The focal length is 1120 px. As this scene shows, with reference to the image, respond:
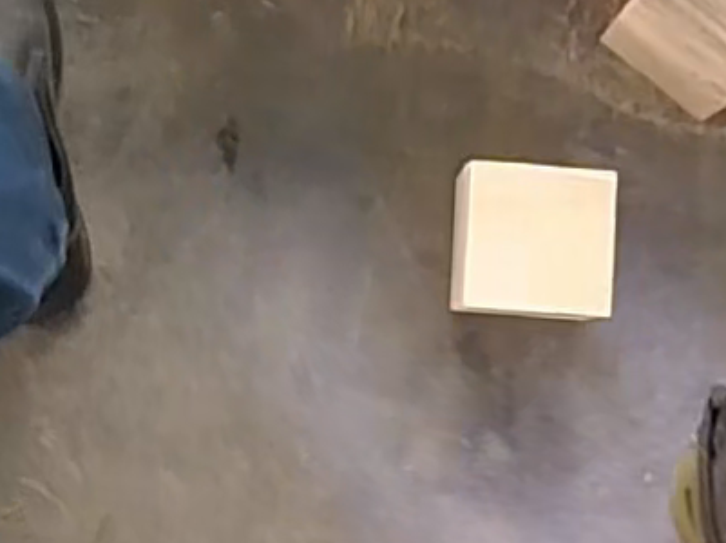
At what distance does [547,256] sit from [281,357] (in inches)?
7.91

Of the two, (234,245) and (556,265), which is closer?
(556,265)

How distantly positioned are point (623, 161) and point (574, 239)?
10.9 centimetres

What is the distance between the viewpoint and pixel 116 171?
0.789 meters

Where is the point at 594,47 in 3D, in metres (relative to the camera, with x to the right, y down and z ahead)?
(0.167, -0.161, 0.801)

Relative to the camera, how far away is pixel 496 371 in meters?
0.771

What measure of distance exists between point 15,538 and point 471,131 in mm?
412

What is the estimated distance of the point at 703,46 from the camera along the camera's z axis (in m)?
0.707

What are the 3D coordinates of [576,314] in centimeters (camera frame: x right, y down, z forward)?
(13.3, 2.6, 69.8)

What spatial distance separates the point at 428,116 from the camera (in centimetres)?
77.8

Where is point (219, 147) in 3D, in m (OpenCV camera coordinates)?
(-0.101, -0.088, 0.789)

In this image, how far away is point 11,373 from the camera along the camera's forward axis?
0.763 metres

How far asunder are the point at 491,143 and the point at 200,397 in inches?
10.51

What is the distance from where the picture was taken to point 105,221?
786 millimetres

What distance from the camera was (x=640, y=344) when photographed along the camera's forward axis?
30.69 inches

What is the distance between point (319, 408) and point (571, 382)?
0.569 feet

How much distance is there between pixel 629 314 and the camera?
0.780 m

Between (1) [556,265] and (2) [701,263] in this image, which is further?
(2) [701,263]

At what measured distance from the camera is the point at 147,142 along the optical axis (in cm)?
79.0

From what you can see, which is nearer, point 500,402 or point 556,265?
point 556,265

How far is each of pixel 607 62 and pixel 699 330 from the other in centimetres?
20.0
